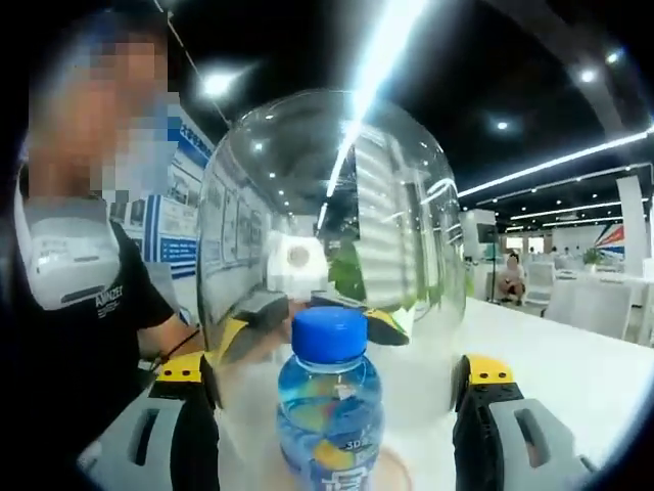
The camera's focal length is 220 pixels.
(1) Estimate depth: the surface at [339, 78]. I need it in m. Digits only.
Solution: 1.78
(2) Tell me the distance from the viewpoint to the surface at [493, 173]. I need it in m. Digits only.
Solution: 3.06
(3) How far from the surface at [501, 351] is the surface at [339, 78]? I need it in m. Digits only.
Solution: 2.58
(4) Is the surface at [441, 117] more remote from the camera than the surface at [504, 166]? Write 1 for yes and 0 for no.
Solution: 0
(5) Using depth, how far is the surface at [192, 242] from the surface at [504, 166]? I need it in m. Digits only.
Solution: 4.93
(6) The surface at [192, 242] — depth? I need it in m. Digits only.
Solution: 2.21
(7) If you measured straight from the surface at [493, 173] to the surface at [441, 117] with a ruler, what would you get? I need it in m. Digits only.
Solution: 1.81
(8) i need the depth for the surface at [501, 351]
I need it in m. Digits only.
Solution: 0.41
